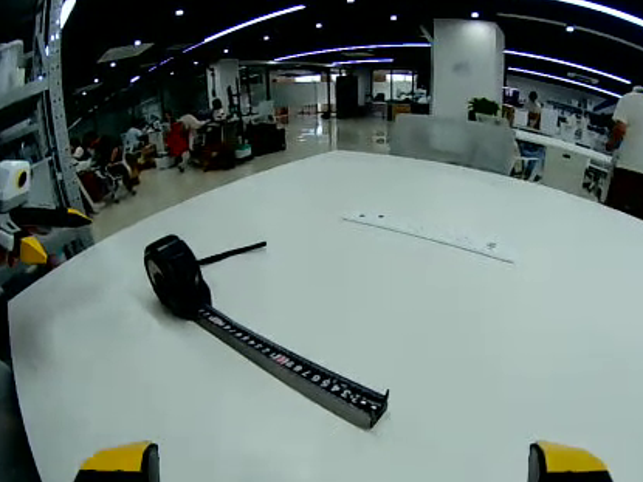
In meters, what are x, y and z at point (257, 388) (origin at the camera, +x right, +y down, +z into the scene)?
(-0.057, 0.125, 0.259)

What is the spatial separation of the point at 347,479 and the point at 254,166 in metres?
4.72

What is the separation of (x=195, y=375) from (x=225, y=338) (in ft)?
0.17

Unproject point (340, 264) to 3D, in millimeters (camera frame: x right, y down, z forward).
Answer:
(25, 32, 447)

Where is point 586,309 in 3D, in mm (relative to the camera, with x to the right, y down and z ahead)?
(341, 73, 315)

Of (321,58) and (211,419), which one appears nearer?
(211,419)

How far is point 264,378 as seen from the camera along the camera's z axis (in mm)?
269

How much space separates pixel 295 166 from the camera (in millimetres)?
1042

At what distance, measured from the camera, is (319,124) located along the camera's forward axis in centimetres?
600.9

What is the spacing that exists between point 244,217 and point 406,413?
1.655 feet

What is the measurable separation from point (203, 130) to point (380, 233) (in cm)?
517.6

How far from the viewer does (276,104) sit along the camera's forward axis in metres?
5.96

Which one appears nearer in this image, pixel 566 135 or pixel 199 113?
pixel 566 135

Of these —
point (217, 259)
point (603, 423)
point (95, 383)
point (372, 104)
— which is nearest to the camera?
point (603, 423)

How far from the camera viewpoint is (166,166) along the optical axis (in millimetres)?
5291

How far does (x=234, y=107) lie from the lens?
5.60m

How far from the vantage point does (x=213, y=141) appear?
4.96 m

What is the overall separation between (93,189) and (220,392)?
186.45 inches

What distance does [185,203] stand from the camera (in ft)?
2.56

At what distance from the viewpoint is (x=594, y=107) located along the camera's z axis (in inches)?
171.10

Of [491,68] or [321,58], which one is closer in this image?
[491,68]

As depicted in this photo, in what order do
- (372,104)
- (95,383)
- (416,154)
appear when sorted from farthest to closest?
1. (372,104)
2. (416,154)
3. (95,383)

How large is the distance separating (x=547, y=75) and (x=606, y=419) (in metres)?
7.04
